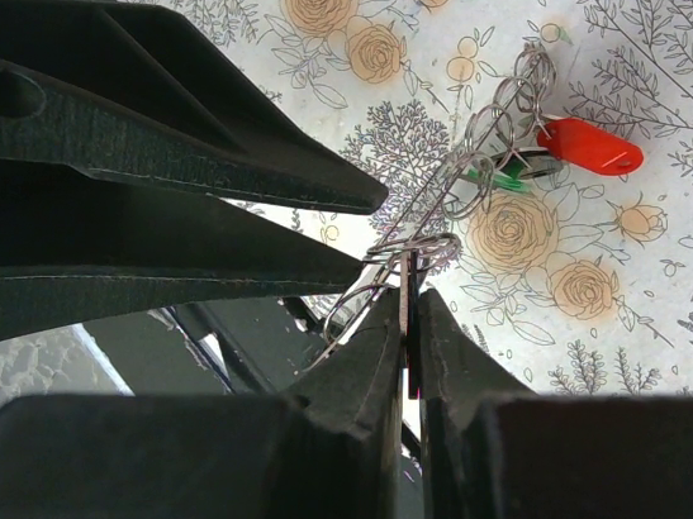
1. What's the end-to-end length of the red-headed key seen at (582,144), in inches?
1.6 in
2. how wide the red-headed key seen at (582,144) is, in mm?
16 mm
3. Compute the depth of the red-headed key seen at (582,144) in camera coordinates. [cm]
22.1 cm
